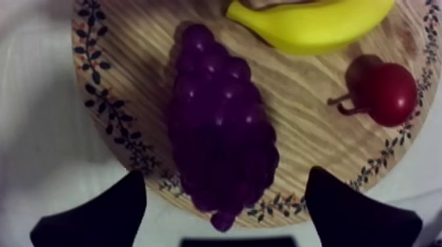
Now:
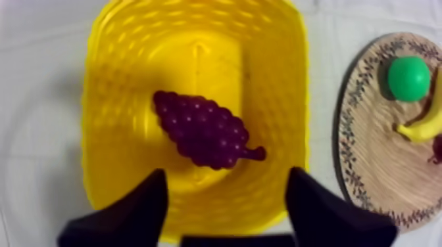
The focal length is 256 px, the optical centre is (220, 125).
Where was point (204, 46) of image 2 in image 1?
out of view
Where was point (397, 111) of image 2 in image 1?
out of view
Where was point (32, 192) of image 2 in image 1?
out of view
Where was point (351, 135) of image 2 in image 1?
[100, 18]
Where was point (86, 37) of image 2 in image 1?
out of view
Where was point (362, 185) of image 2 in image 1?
[127, 118]
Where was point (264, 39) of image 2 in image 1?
out of view
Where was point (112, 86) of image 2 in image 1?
out of view
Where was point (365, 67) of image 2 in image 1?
out of view
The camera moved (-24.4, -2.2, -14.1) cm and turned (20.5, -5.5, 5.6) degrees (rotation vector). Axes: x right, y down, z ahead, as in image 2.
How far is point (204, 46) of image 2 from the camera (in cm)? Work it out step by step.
Same point in image 1: out of view, so can't triangulate
Estimated depth: about 30.7 cm
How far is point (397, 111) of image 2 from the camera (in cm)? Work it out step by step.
Same point in image 1: out of view, so can't triangulate
Estimated depth: about 31.8 cm
